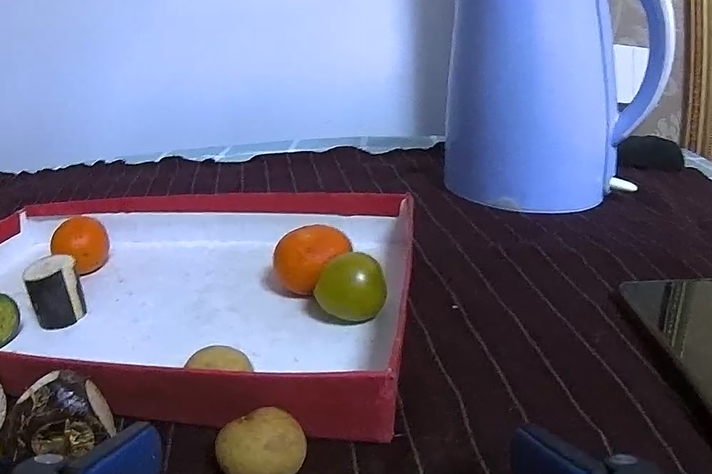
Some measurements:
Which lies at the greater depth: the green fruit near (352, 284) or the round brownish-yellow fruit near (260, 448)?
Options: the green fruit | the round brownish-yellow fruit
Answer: the green fruit
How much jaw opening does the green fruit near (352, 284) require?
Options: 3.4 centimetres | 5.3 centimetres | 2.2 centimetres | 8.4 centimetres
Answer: 3.4 centimetres
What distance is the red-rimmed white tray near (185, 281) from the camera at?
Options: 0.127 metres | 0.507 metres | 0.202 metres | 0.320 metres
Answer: 0.320 metres
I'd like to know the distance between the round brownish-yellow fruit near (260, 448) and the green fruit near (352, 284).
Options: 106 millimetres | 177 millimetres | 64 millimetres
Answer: 106 millimetres
